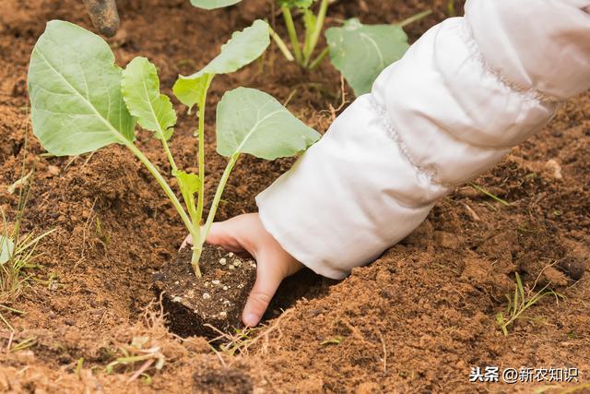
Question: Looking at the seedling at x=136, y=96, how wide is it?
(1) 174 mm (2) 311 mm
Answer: 1

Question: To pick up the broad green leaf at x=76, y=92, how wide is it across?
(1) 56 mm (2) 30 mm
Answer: 1

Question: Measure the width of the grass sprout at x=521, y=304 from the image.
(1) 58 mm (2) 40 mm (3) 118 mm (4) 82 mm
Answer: 2

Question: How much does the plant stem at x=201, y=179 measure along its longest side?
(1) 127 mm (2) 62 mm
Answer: 1

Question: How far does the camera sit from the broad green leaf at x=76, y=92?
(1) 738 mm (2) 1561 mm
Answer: 1

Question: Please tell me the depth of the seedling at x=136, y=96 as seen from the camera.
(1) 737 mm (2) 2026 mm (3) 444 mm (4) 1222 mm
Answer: 1

